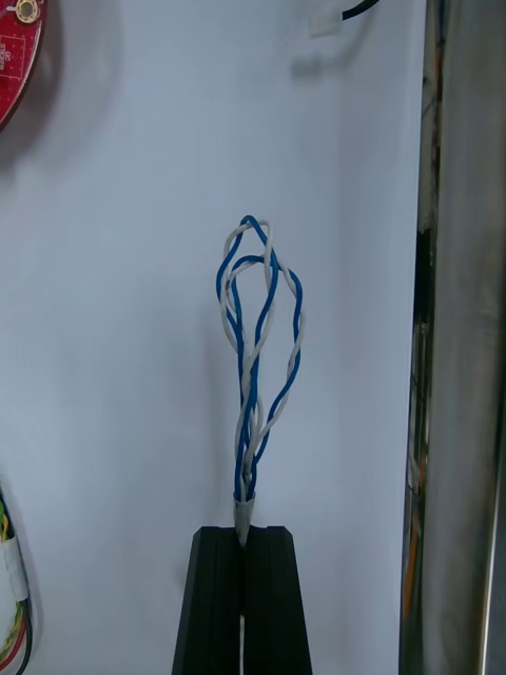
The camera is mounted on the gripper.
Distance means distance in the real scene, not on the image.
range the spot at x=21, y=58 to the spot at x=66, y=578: 165 mm
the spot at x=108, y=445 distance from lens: 139 mm
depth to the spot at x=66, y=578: 150 mm
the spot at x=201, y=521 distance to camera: 145 mm
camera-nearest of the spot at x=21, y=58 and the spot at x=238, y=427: the spot at x=21, y=58
